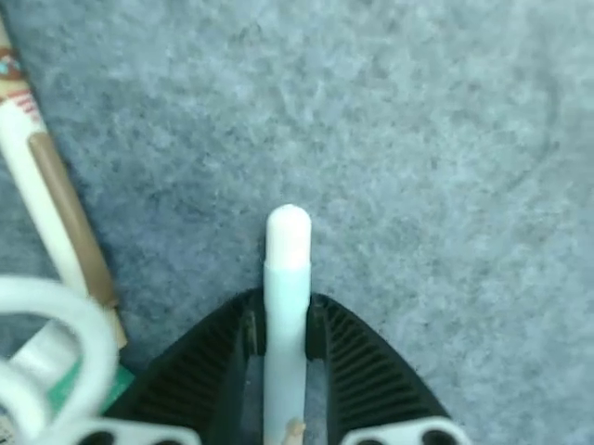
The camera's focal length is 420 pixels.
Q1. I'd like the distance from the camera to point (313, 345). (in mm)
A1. 112 millimetres

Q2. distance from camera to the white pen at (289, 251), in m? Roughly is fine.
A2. 0.11 metres

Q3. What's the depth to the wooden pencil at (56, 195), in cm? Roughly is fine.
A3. 10 centimetres

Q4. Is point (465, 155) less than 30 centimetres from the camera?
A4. yep

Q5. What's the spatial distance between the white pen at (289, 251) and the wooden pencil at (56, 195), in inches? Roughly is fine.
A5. 2 inches

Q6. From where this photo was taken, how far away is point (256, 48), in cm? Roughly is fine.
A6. 10 centimetres

